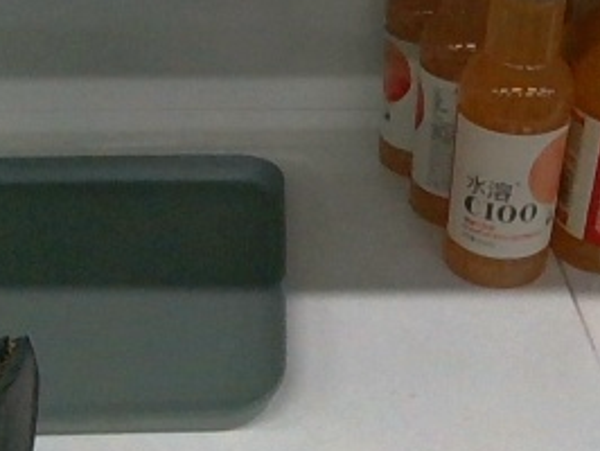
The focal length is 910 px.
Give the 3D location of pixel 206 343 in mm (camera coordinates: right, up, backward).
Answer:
(-49, -63, -493)

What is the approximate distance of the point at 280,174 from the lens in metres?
0.621

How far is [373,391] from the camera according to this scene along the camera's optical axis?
46.5 cm

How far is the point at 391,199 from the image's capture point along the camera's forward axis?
2.015 feet

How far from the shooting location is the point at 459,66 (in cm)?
54.1

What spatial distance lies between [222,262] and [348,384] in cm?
13.1

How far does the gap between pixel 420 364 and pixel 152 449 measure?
144 mm

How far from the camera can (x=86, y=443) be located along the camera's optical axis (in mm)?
444

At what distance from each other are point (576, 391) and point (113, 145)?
1.234ft

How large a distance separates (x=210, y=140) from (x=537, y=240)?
0.866 feet

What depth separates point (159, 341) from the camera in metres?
0.495

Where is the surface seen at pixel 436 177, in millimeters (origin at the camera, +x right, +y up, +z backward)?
(89, 32, -581)

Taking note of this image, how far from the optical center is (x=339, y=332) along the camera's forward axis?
0.501 metres

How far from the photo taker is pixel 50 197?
2.039ft

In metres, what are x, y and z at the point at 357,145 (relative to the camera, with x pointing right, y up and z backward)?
(0.044, 0.060, -0.667)

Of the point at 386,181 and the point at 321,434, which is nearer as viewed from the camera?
the point at 321,434

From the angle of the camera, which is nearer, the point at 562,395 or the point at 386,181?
the point at 562,395

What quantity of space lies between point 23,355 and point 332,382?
0.375 m

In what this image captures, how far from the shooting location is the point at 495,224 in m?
0.521

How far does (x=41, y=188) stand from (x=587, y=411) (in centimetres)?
38.8
